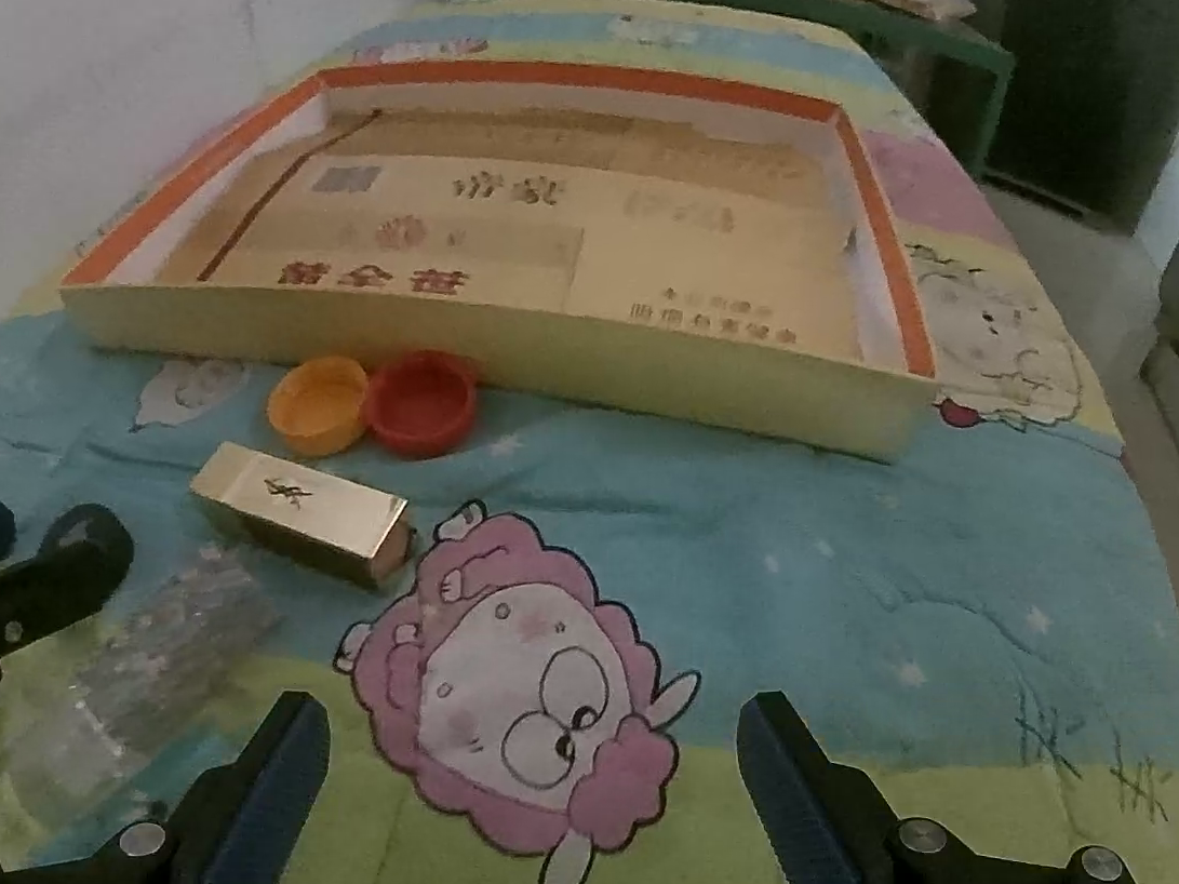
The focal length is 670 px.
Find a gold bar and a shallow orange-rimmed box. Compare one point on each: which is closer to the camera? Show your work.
Gold bar: at (343, 527), depth ≈ 14.8 cm
Shallow orange-rimmed box: at (679, 244), depth ≈ 23.3 cm
Compare the depths: 14.8 < 23.3
Answer: gold bar
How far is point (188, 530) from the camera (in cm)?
16.9
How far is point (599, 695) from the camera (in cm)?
14.1
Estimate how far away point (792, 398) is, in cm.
16.7
